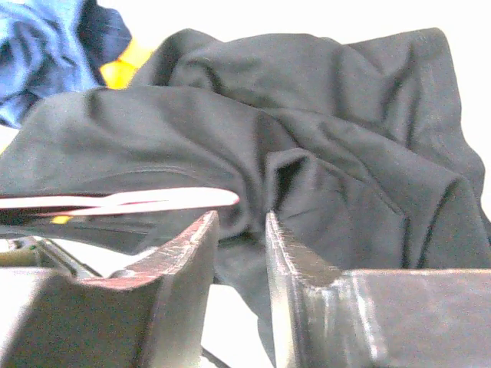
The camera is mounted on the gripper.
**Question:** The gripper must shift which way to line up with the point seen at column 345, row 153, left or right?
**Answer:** right

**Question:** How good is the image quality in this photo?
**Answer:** The photo is bright and rather soft, with washed-out white areas and blurry gripper jaws in the foreground.

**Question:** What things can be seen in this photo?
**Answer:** A dark grey cloth, a blue cloth, something yellow, a pale pinkish stick-like object and the gripper's jaws are in view on a white surface.

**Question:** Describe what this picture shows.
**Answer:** A gripper's two jaws reach over a rumpled dark cloth on a white surface, with a blue cloth and a bit of yellow at the upper left.

